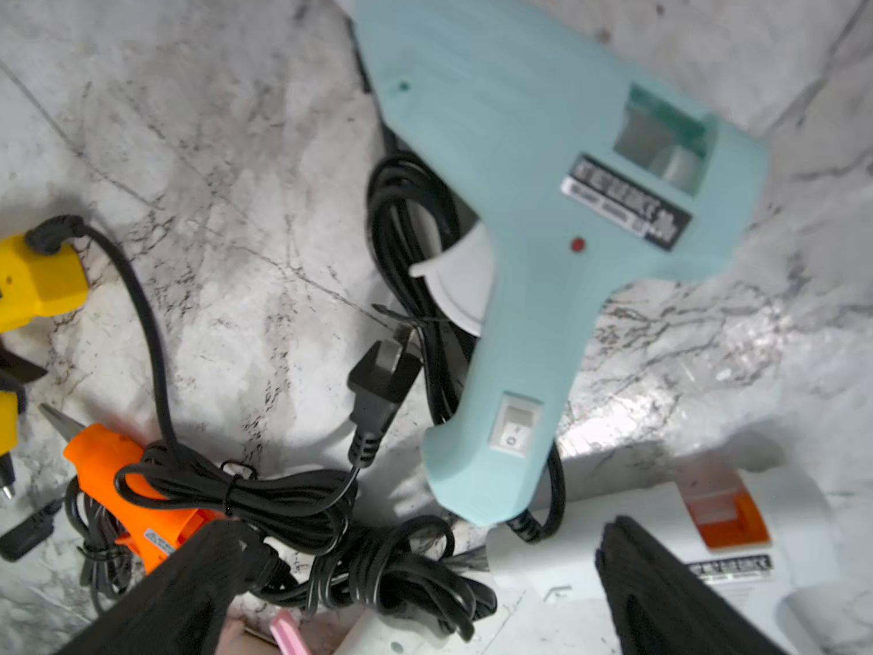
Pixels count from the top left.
If you stood beside the camera facing the same way as the lens, which side is the mint-green hot melt glue gun at (609, 180) on, right or left?
(a) right
(b) left
Answer: a
From the middle of the image, which direction, left or right, should a sideways sweep go so that it meets the mint-green hot melt glue gun at (609, 180) on its way to the border?
(a) right
(b) left
Answer: a
When laying out callouts, which side of the orange gun at (99, 451), left or right, is nearer the gripper?
(a) left
(b) right
Answer: b
